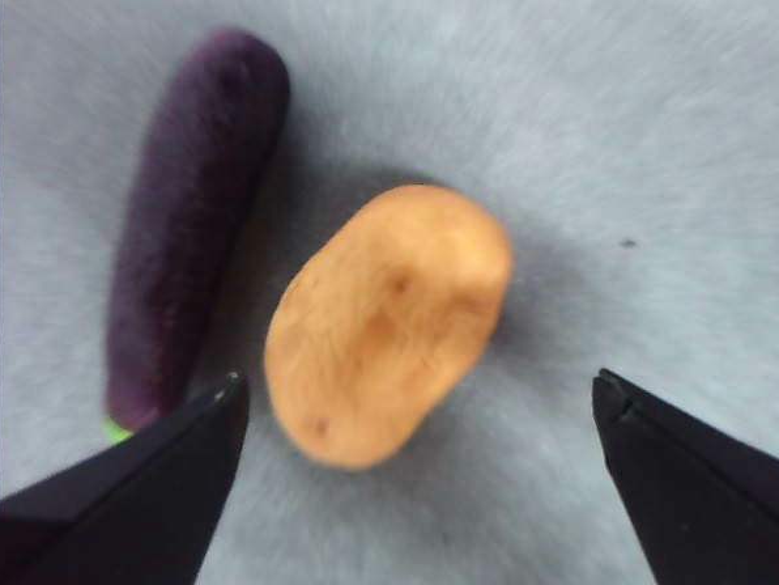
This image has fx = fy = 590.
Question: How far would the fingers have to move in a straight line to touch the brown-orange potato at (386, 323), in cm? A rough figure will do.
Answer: 4 cm.

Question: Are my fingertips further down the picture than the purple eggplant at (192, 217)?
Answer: Yes.

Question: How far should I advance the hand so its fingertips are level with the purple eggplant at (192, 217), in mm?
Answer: 87 mm.

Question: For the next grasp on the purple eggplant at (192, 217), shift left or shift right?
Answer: Left.

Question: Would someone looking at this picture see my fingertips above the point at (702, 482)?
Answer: Yes.

